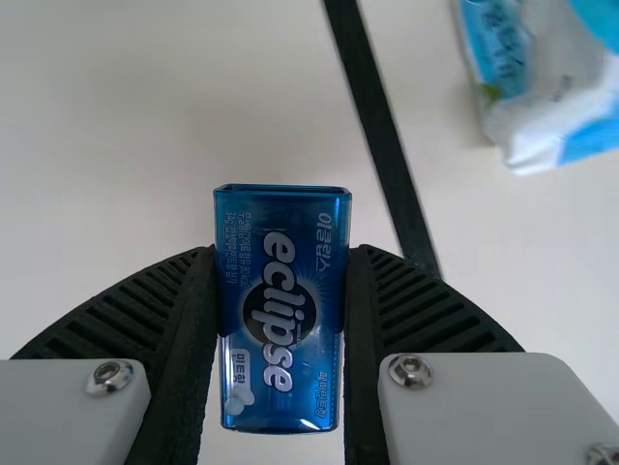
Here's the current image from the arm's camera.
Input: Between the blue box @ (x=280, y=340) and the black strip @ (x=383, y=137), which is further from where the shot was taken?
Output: the black strip
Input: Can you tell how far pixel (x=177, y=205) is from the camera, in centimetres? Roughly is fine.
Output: around 22cm
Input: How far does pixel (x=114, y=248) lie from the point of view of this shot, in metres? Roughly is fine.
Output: around 0.23m
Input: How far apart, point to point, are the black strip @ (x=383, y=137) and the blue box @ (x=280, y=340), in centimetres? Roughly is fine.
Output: around 14cm
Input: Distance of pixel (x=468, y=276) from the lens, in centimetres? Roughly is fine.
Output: around 21cm
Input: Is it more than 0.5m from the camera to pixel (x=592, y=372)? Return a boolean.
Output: false
